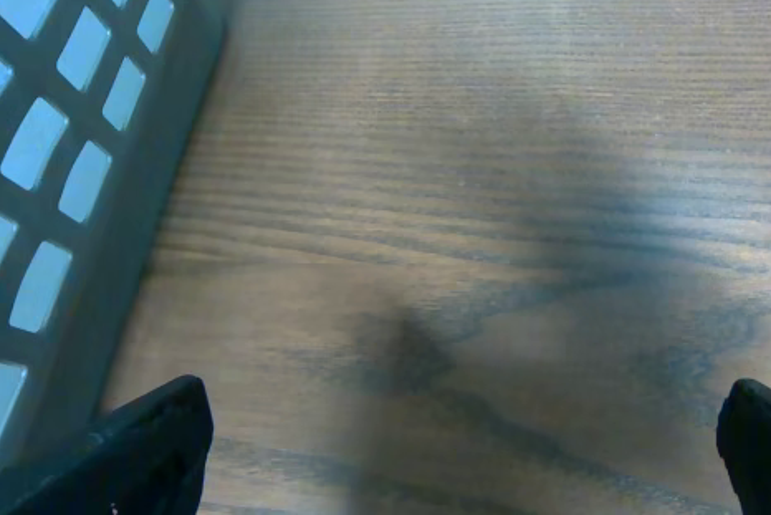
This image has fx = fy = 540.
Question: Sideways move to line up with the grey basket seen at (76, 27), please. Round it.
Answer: 12 centimeters to the left

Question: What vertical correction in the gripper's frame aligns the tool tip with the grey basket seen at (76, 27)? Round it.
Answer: 5 centimeters up

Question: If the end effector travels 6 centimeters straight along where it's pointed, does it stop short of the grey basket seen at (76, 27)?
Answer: yes

